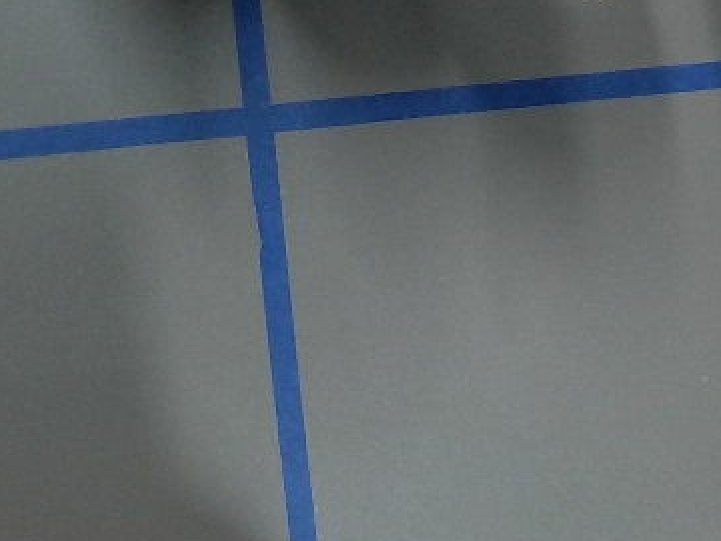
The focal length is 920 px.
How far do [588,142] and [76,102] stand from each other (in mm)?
186

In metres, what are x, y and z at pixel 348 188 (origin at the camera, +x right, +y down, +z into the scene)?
(-0.004, -0.030, 0.341)

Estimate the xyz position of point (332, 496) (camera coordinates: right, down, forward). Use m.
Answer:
(-0.010, 0.084, 0.340)

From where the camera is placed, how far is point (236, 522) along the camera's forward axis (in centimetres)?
33.8

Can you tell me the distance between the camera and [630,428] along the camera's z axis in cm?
34.4

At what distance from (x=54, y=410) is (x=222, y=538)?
7.7cm

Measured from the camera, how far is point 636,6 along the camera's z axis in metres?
0.35

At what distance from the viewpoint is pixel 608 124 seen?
345 mm

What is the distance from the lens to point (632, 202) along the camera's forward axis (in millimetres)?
345

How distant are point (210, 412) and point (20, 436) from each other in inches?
2.73

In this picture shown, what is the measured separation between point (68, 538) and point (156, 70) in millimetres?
173

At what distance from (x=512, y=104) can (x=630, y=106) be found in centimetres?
4.4

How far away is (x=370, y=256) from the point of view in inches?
13.44

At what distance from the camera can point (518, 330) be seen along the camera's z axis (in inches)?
13.50

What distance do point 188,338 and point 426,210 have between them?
0.10 m

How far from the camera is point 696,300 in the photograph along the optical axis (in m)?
0.34

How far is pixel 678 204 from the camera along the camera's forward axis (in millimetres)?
345

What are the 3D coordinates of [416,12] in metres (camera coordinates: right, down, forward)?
(0.020, -0.093, 0.343)
